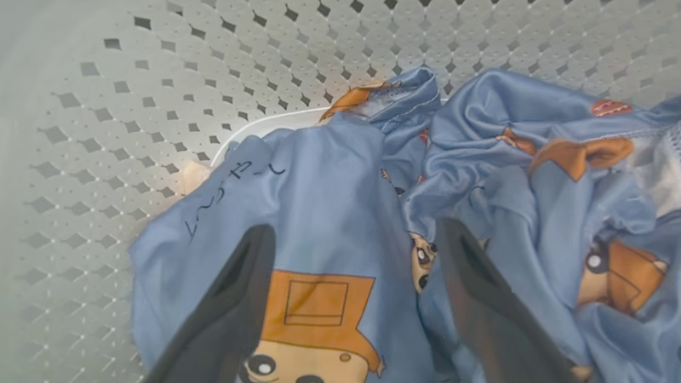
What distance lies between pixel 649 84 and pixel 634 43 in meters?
0.023

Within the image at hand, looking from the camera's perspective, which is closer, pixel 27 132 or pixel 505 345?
pixel 505 345

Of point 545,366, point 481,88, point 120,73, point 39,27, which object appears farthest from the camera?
point 481,88

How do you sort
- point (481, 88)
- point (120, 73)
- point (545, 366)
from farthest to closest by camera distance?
point (481, 88) → point (120, 73) → point (545, 366)

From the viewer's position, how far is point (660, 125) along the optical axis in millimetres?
159

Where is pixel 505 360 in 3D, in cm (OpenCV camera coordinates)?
(2.8, 2.9, 7.2)

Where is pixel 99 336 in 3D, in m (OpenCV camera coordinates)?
(-0.096, 0.058, 0.168)

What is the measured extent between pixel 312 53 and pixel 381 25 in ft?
0.102

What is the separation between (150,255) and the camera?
174 mm

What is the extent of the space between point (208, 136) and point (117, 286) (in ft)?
0.246

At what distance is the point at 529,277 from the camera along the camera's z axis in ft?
0.392

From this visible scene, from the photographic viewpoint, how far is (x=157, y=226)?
0.175 m

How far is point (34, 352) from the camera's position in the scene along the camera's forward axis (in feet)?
0.470

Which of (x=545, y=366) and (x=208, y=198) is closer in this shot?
(x=545, y=366)

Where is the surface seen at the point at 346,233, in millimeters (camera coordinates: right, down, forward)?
(2, 15, 147)

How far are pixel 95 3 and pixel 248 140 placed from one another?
0.222 ft

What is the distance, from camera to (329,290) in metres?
0.143

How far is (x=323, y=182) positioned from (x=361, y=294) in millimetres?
41

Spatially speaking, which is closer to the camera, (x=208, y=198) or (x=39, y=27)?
(x=39, y=27)

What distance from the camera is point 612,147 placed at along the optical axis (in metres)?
0.127

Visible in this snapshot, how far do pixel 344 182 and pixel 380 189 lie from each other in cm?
1.8

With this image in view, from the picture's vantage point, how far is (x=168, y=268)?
0.547ft

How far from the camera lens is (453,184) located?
6.89 inches
